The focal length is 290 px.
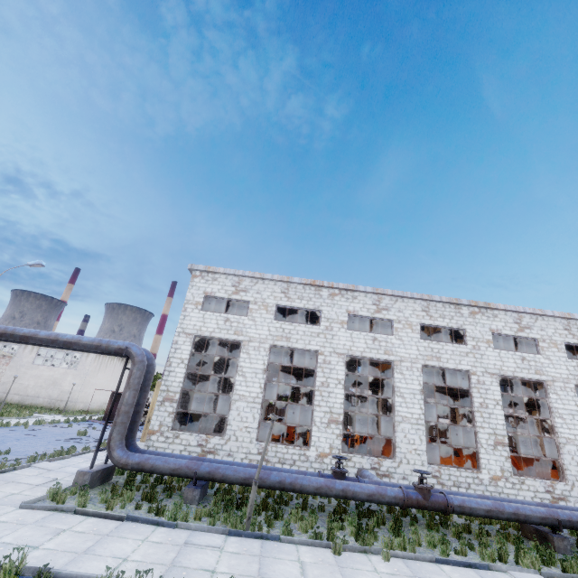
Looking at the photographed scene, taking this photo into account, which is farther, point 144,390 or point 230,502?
point 144,390

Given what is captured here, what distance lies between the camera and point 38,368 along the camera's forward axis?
35781 mm

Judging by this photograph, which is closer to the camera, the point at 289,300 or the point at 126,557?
the point at 126,557

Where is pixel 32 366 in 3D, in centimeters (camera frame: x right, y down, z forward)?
(-3190, 959, 3588)

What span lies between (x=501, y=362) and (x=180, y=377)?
18.8m

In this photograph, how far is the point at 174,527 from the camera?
27.1 ft

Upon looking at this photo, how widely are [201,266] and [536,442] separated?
134 ft

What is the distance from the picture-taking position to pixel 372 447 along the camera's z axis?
17.7 m

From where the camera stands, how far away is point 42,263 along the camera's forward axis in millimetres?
18422

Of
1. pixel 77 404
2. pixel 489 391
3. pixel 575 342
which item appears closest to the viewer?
pixel 489 391

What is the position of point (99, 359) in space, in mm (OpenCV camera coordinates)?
(-24940, 9345, 38094)

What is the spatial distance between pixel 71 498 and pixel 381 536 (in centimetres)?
1001

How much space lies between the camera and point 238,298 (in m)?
18.0

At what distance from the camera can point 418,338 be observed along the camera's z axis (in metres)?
17.6

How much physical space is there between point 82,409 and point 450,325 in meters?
42.0

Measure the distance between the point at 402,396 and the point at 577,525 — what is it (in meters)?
7.54

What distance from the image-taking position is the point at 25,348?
1443 inches

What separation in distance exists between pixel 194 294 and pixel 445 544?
1604cm

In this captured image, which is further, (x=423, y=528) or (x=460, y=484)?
(x=460, y=484)

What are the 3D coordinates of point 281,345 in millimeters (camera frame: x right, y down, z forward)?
(-453, 3329, 17047)

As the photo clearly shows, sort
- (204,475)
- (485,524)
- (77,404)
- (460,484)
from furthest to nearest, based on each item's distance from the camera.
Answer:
(77,404)
(460,484)
(485,524)
(204,475)

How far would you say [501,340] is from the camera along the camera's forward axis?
2447 centimetres

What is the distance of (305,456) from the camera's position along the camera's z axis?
14.9 meters
